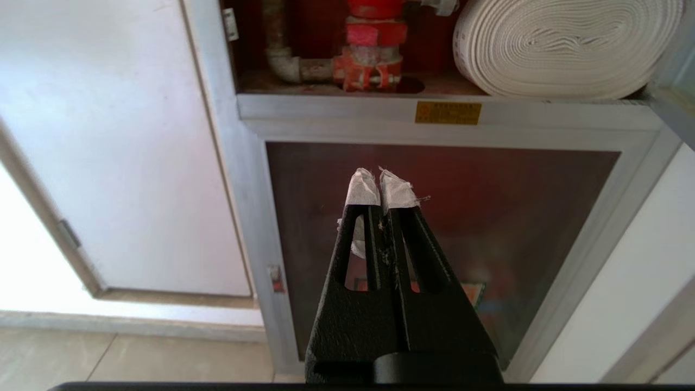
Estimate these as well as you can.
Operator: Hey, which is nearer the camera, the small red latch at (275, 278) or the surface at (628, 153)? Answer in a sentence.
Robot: Pretty sure it's the surface at (628, 153).
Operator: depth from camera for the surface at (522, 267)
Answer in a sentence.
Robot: I'd estimate 28.2 inches.
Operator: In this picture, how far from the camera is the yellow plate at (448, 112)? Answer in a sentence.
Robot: The depth is 20.5 inches.
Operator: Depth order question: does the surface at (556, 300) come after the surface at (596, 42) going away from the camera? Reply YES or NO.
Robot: YES
